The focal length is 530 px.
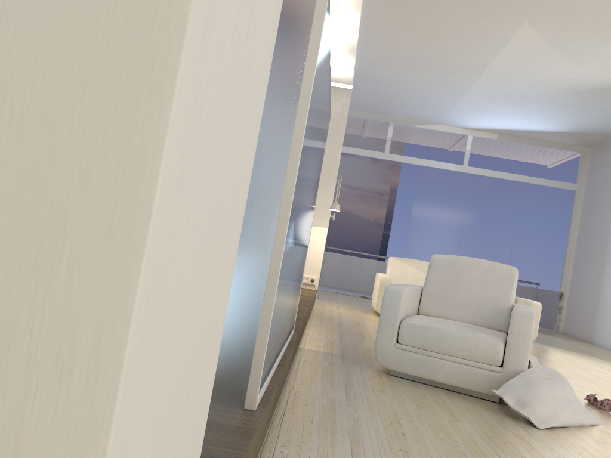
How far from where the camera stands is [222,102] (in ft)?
1.63

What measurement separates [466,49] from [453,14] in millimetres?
940

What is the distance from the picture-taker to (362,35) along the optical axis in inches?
270

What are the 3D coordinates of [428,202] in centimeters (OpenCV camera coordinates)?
(239, -52, 1028)

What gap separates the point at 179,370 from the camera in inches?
20.2

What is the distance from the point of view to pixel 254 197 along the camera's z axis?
5.61ft

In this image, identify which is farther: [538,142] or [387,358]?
[538,142]

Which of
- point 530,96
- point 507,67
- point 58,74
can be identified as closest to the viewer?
point 58,74

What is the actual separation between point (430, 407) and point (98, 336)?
8.74ft

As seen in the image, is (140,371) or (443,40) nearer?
(140,371)

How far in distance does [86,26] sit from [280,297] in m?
1.57

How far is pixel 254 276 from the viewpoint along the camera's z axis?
1.70m

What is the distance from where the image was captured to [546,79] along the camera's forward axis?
23.8ft

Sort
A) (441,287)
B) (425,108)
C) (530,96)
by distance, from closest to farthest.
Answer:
(441,287) → (530,96) → (425,108)

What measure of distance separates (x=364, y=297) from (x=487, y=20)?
572 cm

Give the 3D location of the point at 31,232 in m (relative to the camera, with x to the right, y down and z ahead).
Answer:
(-0.19, 0.00, 0.37)

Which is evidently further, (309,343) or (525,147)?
(525,147)

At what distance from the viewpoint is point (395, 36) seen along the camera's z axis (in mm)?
6715

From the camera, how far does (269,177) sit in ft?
5.62

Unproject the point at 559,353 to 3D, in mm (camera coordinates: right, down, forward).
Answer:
(3113, 1525, 6487)

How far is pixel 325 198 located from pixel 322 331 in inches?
129

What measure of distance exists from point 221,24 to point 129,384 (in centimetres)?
30

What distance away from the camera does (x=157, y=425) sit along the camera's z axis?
47 cm
